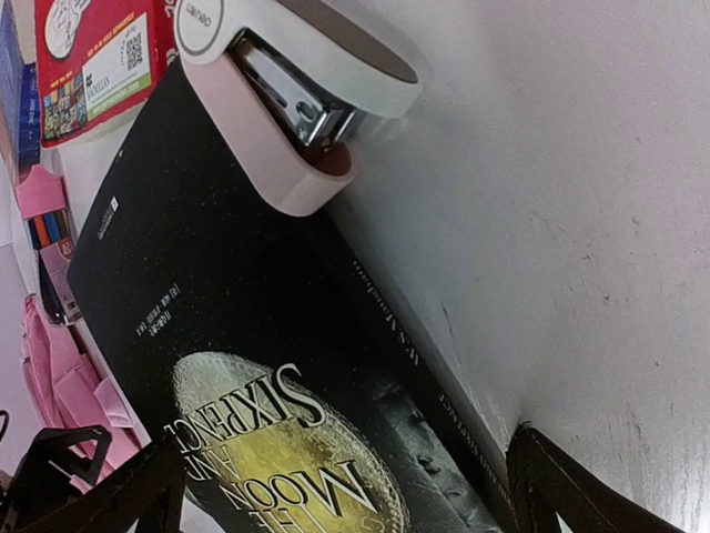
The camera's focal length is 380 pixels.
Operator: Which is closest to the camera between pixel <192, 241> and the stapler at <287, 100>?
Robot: stapler at <287, 100>
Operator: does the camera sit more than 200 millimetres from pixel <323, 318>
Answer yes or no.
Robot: No
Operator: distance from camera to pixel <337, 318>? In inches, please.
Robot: 3.9
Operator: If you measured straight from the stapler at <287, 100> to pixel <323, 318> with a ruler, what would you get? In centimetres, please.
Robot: 5.5
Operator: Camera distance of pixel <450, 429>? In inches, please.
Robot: 3.9
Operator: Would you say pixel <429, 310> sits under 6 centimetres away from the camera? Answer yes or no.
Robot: No
